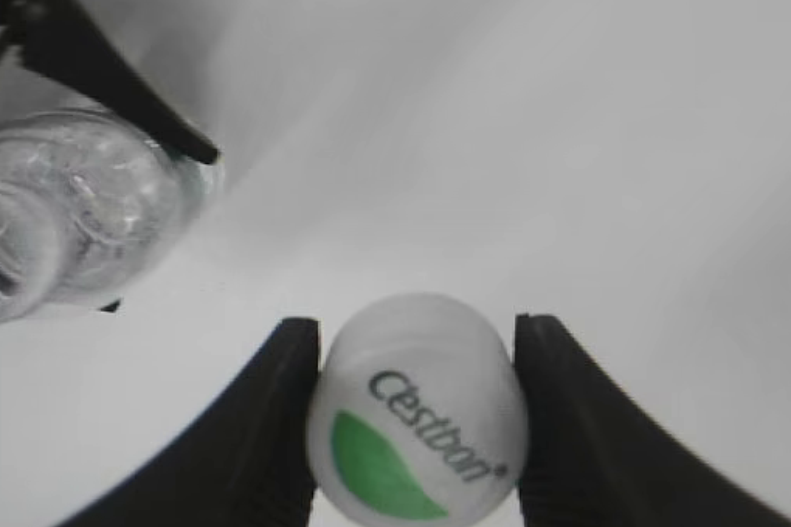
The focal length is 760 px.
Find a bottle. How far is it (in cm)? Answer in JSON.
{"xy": [59, 205], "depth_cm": 20.2}
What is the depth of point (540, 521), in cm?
10.0
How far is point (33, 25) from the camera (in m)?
0.224
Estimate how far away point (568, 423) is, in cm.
8.7
